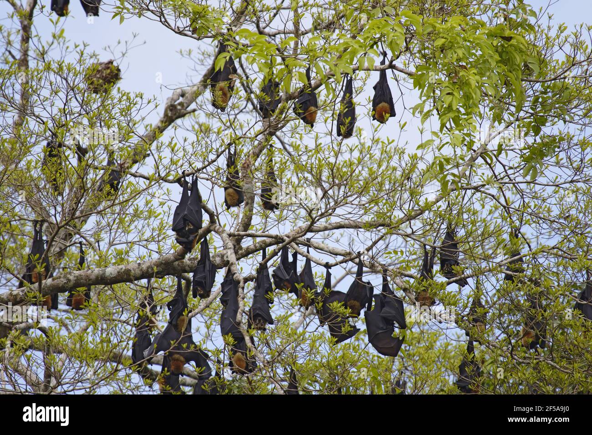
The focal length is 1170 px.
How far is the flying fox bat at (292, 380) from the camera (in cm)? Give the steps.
Edge pixels: (292, 368), (292, 394)
Physical size ≈ 25.5 cm
Size in pixels = 394 - 368 = 26 px
Distance = focal length * physical size / size in pixels = 1170 * 25.5 / 26 = 1147.5 cm
